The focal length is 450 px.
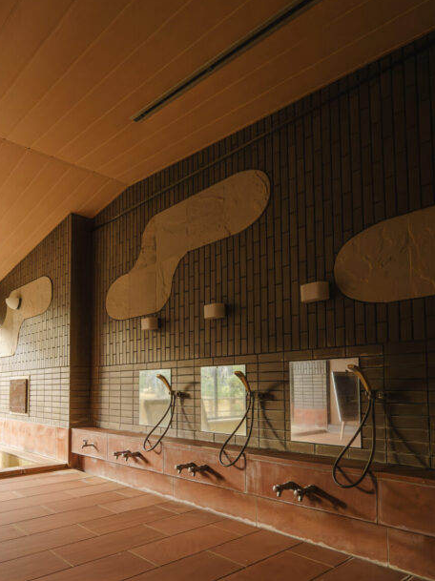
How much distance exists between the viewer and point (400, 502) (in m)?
2.03

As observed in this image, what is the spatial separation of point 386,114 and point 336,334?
1.30 meters

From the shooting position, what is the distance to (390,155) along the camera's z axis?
8.82ft

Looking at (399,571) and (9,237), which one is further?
(9,237)

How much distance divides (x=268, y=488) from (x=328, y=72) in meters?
2.64

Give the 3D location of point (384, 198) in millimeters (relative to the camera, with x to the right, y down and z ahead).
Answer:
(965, -505, 2669)

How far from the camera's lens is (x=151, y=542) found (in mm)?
2380

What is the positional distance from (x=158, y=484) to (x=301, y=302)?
1.90 meters

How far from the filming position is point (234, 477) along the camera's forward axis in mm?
2838

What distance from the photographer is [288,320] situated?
9.83ft

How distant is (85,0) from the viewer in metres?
2.67

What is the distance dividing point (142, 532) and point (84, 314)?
2.98 m

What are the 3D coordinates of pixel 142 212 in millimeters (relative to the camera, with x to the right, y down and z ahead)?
(-736, -734, 4582)

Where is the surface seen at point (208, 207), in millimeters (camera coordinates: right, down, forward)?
(-72, -653, 3828)

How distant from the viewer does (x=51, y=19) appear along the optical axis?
2804 millimetres

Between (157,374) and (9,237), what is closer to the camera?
(157,374)

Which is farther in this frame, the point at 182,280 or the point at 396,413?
the point at 182,280

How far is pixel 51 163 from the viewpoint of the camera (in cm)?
440

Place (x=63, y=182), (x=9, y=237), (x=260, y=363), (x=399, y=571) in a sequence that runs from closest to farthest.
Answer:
(x=399, y=571), (x=260, y=363), (x=63, y=182), (x=9, y=237)

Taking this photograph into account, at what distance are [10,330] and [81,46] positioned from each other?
4.42 meters

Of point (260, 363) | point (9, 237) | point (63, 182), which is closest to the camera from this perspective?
point (260, 363)

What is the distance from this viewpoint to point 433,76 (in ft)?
8.54

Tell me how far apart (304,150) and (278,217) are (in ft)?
1.49
